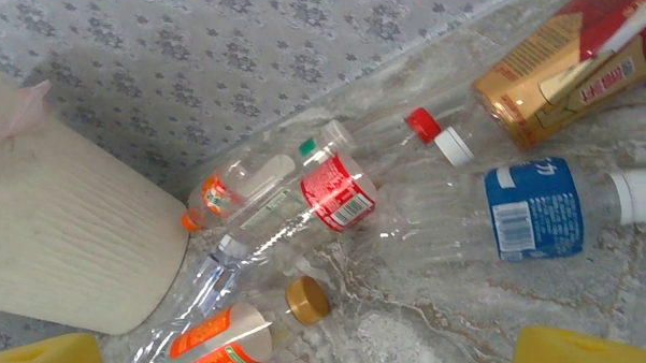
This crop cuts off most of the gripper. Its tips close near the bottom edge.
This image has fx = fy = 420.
The side of the gripper that the gold-capped orange-label bottle near 221,339 is on is the left.
The straight-line distance between the gripper tips and the bin near 55,234 is 44.9 cm.
Ignoring sideways offset, the blue-label bottle near 533,209 is ahead of the fingertips along the approach axis by 14.0 cm.
